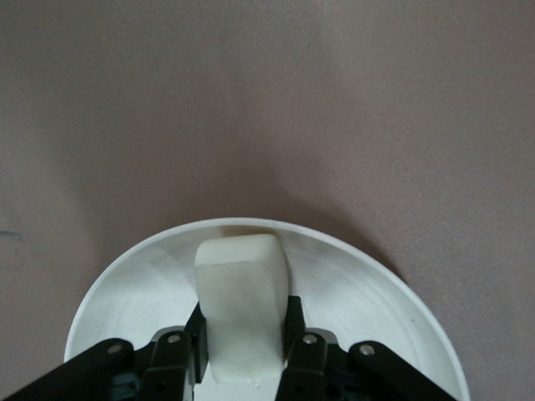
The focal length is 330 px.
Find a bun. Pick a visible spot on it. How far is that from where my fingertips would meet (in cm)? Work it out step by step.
Where the fingertips would meet: pixel (249, 326), depth ≈ 16.4 cm
Bun: pixel (242, 305), depth ≈ 13.2 cm
Ahead = object depth - fingertip depth = 13.2 - 16.4 = -3.2 cm
Right of the fingertips ≈ -0.1 cm
Down from the fingertips ≈ -2.1 cm
Straight-line distance = sqrt(ahead^2 + right^2 + down^2) = sqrt((-3.2)^2 + (-0.1)^2 + (-2.1)^2) = 3.8 cm
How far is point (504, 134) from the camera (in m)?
0.137
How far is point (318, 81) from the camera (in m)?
0.145
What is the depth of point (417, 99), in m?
0.140
